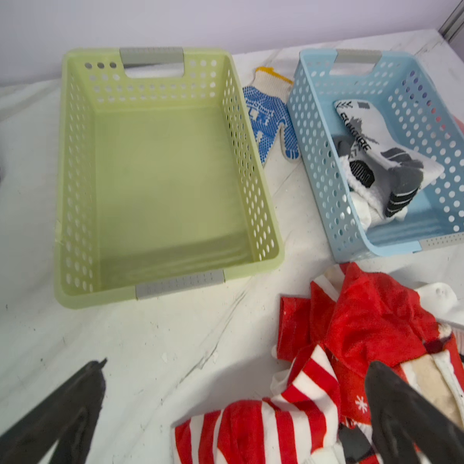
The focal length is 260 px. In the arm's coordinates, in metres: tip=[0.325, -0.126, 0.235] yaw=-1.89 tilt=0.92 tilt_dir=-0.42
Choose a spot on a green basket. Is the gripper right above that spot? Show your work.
Green basket: pixel (168, 223)
Where the gripper would land: (211, 366)
Offset right in the image ~ -0.063 m
Offset up in the image ~ 0.156 m
Image right, in the arm's axes = (cos(yaw), sin(yaw)) = (cos(-1.89), sin(-1.89)) = (-0.314, -0.949)
Image up, in the arm's axes = (-sin(yaw), cos(yaw)) = (0.949, -0.314)
Move = offset right * image right + offset up * image up = -0.063 * (-0.314, -0.949) + 0.156 * (0.949, -0.314) = (0.168, 0.011) m
Target = tip + move = (0.325, -0.126) + (0.168, 0.011) = (0.493, -0.115) m
Distance to move = sqrt(0.168**2 + 0.011**2) = 0.168 m
Lined up (within 0.02 m)? 0.168 >= 0.02, so no
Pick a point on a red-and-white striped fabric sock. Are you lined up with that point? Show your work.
Red-and-white striped fabric sock: pixel (276, 429)
Where the gripper would land: (211, 366)
Offset right in the image ~ 0.055 m
Offset up in the image ~ -0.045 m
Image right, in the arm's axes = (cos(yaw), sin(yaw)) = (cos(-1.89), sin(-1.89)) = (-0.314, -0.949)
Image up, in the arm's axes = (-sin(yaw), cos(yaw)) = (0.949, -0.314)
Move = offset right * image right + offset up * image up = 0.055 * (-0.314, -0.949) + (-0.045) * (0.949, -0.314) = (-0.060, -0.038) m
Target = tip + move = (0.325, -0.126) + (-0.060, -0.038) = (0.265, -0.164) m
Distance to move = sqrt((-0.060)**2 + (-0.038)**2) = 0.071 m
Lined up (within 0.02 m)? 0.071 >= 0.02, so no
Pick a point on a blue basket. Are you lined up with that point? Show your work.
Blue basket: pixel (456, 211)
Where the gripper would land: (211, 366)
Offset right in the image ~ 0.346 m
Offset up in the image ~ 0.188 m
Image right, in the arm's axes = (cos(yaw), sin(yaw)) = (cos(-1.89), sin(-1.89)) = (-0.314, -0.949)
Image up, in the arm's axes = (-sin(yaw), cos(yaw)) = (0.949, -0.314)
Move = offset right * image right + offset up * image up = 0.346 * (-0.314, -0.949) + 0.188 * (0.949, -0.314) = (0.070, -0.387) m
Target = tip + move = (0.325, -0.126) + (0.070, -0.387) = (0.395, -0.513) m
Distance to move = sqrt(0.070**2 + (-0.387)**2) = 0.393 m
Lined up (within 0.02 m)? 0.393 >= 0.02, so no
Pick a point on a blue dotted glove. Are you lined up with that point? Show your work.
Blue dotted glove: pixel (265, 95)
Where the gripper would land: (211, 366)
Offset right in the image ~ 0.074 m
Offset up in the image ~ 0.384 m
Image right, in the arm's axes = (cos(yaw), sin(yaw)) = (cos(-1.89), sin(-1.89)) = (-0.314, -0.949)
Image up, in the arm's axes = (-sin(yaw), cos(yaw)) = (0.949, -0.314)
Move = offset right * image right + offset up * image up = 0.074 * (-0.314, -0.949) + 0.384 * (0.949, -0.314) = (0.341, -0.191) m
Target = tip + move = (0.325, -0.126) + (0.341, -0.191) = (0.666, -0.317) m
Distance to move = sqrt(0.341**2 + (-0.191)**2) = 0.391 m
Lined up (within 0.02 m)? 0.391 >= 0.02, so no
